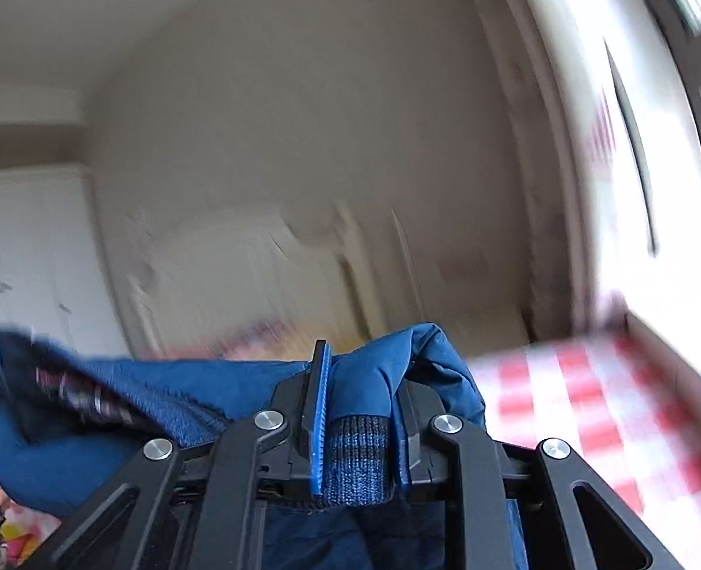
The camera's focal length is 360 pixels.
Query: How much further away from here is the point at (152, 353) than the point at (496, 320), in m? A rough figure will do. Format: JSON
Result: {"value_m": 0.8}
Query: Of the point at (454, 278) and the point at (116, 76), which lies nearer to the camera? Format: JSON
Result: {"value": "point at (454, 278)"}
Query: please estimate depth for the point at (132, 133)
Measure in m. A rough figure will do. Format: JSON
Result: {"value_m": 1.8}
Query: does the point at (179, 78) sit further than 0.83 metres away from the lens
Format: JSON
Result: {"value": true}
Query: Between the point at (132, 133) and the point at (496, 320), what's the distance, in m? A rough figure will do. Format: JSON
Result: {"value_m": 2.2}
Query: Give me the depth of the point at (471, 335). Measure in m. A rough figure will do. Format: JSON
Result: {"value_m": 1.2}
